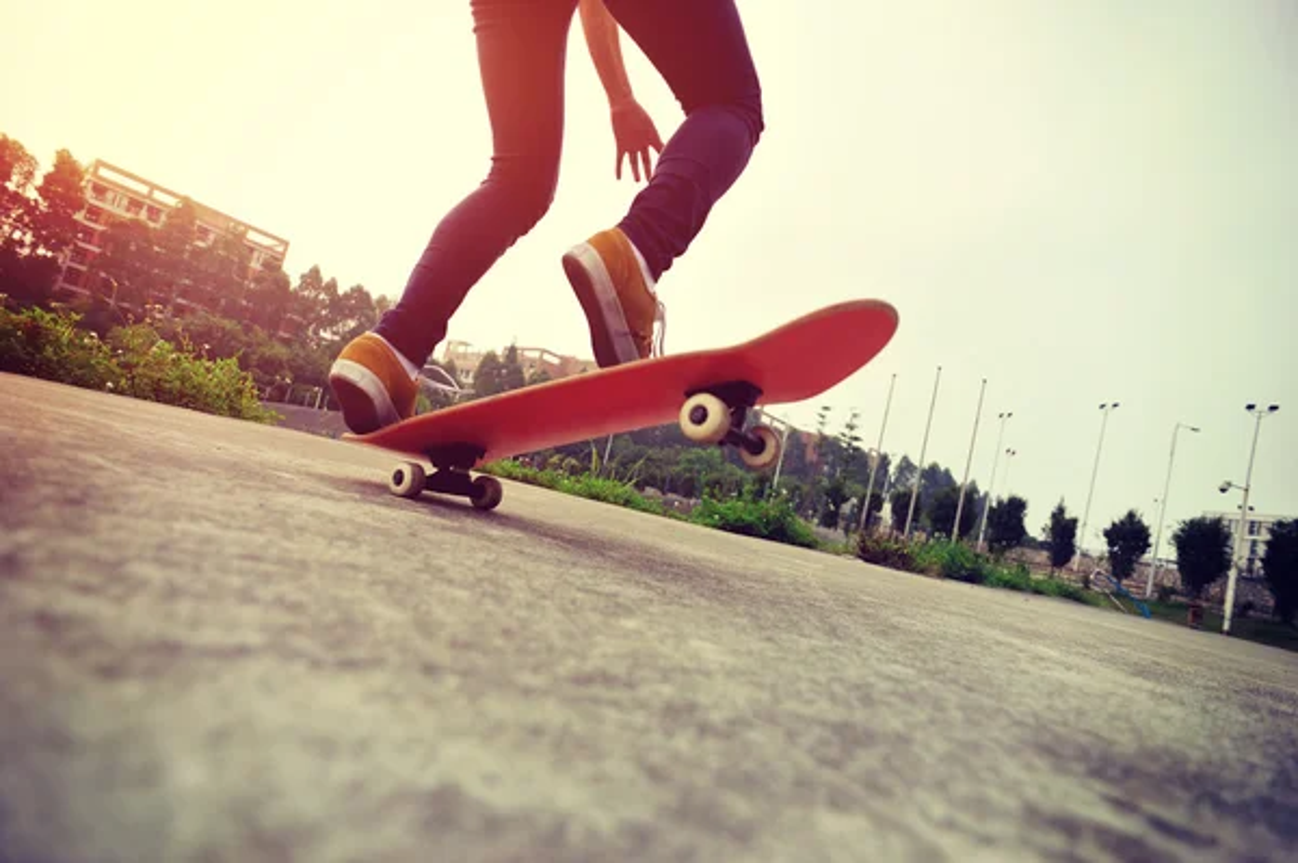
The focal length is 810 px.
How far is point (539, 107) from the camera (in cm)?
118.4
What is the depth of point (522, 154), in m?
1.189
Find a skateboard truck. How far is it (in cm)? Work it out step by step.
Pixel: (448, 476)
Edge pixels: (392, 472), (498, 481)
Apparent size = √((498 - 392)² + (481 - 472)²) = 106 px
True size ≈ 15.8 cm
Depth = focal length × true size / apparent size = 810 × 15.8 / 106 = 120.7 cm
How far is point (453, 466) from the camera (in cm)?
123.2
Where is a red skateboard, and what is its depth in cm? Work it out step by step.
Pixel: (643, 401)
Edge pixels: (349, 440), (894, 332)
Apparent size = √((894 - 349)² + (440 - 332)²) = 556 px
True size ≈ 74.7 cm
Depth = focal length × true size / apparent size = 810 × 74.7 / 556 = 108.8 cm
